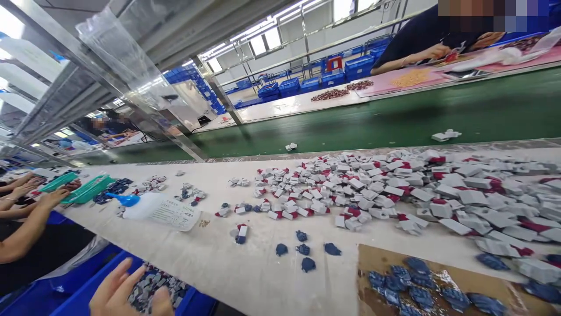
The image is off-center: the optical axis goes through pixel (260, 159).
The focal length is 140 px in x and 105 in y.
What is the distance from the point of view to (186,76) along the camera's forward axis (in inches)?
101.41

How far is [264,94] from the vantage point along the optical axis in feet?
10.879

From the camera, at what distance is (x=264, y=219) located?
31.6 cm

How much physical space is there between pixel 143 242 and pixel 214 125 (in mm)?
989

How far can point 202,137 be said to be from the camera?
1.083 meters

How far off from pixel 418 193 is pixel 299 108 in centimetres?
70.3

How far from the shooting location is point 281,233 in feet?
0.916

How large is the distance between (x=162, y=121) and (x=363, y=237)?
649 millimetres

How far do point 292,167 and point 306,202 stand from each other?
0.139 metres

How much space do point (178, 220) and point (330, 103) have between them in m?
0.857

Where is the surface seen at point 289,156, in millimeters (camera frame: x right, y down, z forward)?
(96, -14, 465)

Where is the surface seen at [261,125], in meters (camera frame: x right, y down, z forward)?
(0.002, -0.274, 0.826)

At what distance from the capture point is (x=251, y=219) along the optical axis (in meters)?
0.326

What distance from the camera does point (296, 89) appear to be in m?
3.295

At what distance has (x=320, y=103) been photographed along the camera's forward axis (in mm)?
728

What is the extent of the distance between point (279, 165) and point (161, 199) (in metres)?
0.315

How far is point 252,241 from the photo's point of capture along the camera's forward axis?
287mm

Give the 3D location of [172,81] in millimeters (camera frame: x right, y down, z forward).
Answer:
(-1731, -2038, 2700)
